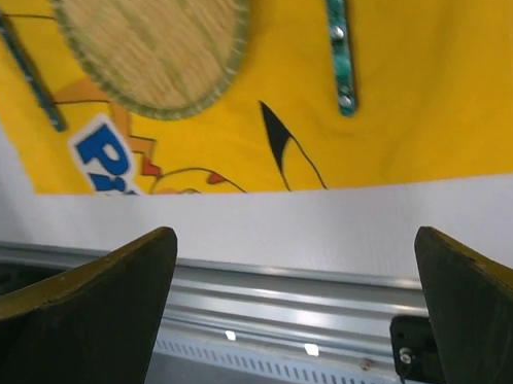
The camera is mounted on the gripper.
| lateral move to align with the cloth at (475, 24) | right: 10.4cm |
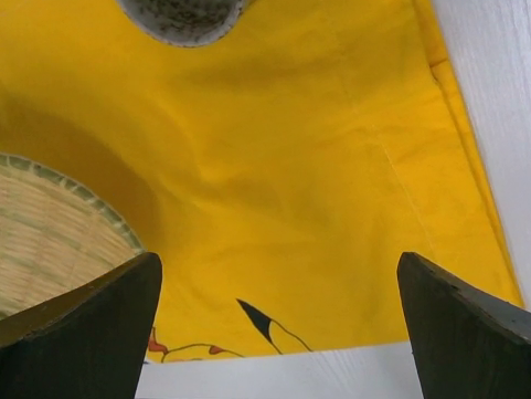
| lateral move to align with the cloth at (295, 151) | right: 0.8cm |
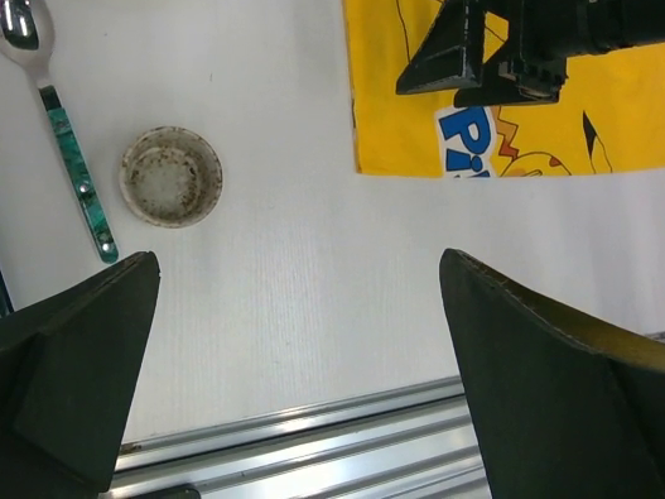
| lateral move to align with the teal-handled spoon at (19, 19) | left: 18.6cm |
